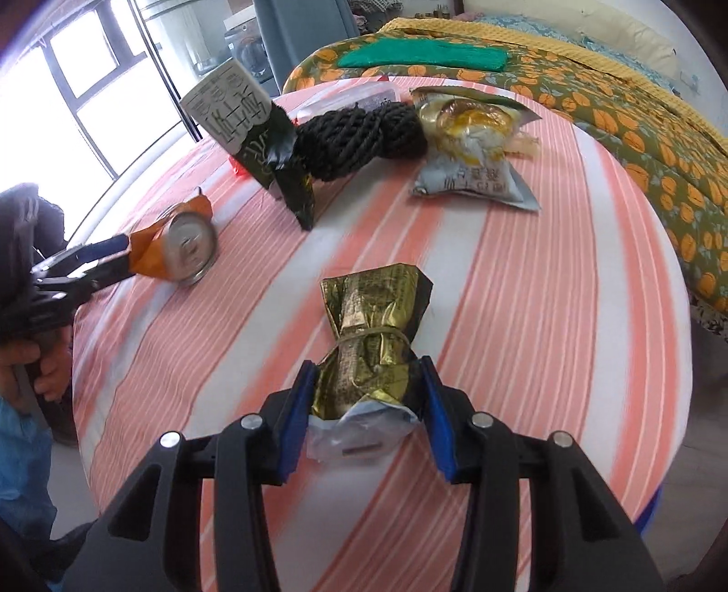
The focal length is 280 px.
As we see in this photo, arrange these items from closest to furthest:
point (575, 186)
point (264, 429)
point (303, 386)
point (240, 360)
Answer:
1. point (264, 429)
2. point (303, 386)
3. point (240, 360)
4. point (575, 186)

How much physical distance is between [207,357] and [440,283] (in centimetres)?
14.5

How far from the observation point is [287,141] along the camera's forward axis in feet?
0.517

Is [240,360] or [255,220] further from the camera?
[255,220]

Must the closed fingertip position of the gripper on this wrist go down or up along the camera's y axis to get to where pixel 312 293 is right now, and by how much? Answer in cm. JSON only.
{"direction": "up", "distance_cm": 4.1}

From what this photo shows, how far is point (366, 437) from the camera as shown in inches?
3.77

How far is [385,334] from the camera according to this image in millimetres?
109

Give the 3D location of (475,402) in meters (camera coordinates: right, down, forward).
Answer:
(0.051, 0.046, 0.116)

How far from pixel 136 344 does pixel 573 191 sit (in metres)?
0.381

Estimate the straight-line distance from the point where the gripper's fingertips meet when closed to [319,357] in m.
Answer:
0.028

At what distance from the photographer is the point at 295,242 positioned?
18.6 cm

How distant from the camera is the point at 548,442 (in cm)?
6.0

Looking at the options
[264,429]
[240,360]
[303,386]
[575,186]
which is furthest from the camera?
[575,186]

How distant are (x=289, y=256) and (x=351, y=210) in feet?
0.179

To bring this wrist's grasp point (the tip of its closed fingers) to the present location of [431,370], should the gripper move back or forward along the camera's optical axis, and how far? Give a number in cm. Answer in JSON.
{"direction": "back", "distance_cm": 2.8}

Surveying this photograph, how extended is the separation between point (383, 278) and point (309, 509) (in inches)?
4.50

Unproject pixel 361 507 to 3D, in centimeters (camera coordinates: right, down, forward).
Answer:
(-0.1, 9.1, 9.9)

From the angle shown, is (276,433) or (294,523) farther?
(294,523)

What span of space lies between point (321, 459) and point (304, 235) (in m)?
0.142

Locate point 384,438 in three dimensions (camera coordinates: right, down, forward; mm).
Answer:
(8, 52, 98)

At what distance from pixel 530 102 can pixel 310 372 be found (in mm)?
438

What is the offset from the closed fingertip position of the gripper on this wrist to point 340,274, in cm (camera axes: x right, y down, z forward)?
(-1.6, -5.3, 3.5)

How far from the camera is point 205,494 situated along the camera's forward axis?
0.107 m

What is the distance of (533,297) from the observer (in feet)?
0.445

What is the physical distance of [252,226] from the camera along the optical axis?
20.5 centimetres

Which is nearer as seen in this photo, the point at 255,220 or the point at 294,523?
the point at 294,523

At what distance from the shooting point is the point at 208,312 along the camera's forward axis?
0.169 meters
